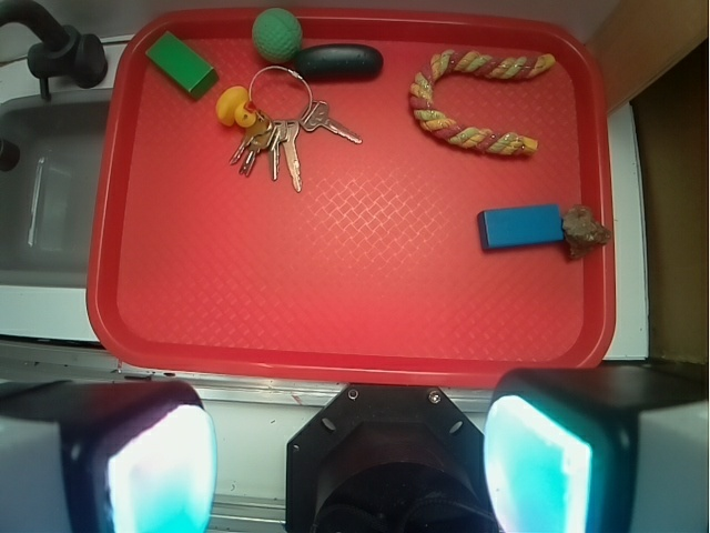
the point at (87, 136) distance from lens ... 0.316 m
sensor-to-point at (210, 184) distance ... 0.294 m
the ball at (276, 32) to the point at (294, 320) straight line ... 0.225 m
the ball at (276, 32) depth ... 0.277 m
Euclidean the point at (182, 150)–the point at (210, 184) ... 0.039 m
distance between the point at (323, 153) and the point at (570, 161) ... 0.204 m
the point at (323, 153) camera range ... 0.294 m
